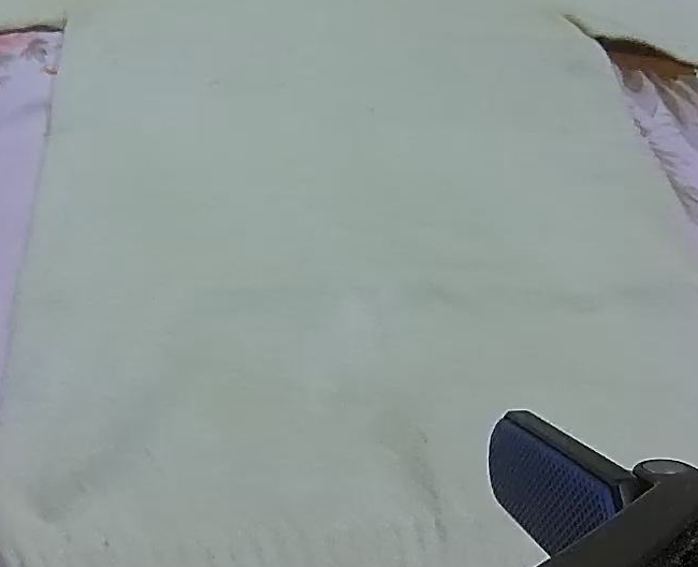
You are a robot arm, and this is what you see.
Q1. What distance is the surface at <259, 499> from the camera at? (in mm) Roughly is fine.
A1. 331

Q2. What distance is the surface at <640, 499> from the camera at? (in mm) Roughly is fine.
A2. 95

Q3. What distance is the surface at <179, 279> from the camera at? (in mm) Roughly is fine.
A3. 404

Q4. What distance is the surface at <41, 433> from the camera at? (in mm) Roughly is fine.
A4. 331

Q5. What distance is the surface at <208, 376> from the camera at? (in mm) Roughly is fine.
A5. 368

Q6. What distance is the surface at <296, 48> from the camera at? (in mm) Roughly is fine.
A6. 542

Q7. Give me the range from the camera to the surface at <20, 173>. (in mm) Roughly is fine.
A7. 435

